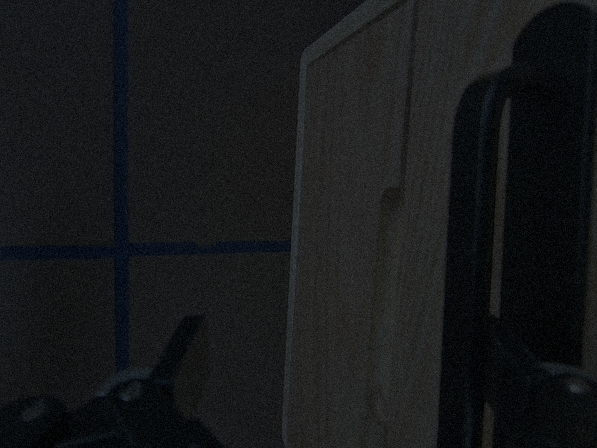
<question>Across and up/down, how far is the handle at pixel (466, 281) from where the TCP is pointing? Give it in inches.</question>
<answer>1.4 in right, 1.1 in up.</answer>
